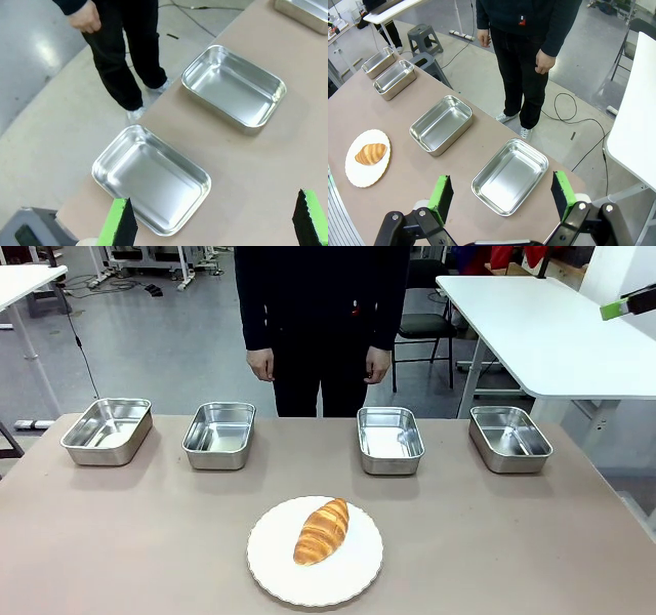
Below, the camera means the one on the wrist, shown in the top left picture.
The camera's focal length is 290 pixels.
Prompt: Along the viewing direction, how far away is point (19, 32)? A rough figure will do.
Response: 2.12 metres.

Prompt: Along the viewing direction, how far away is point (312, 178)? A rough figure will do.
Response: 0.48 metres.

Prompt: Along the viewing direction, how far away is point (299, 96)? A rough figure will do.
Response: 0.56 metres.

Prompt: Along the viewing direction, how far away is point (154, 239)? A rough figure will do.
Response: 0.47 metres.

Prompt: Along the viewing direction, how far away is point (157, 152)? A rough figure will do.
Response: 0.53 metres.

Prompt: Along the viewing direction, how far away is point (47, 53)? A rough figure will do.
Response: 1.95 metres.

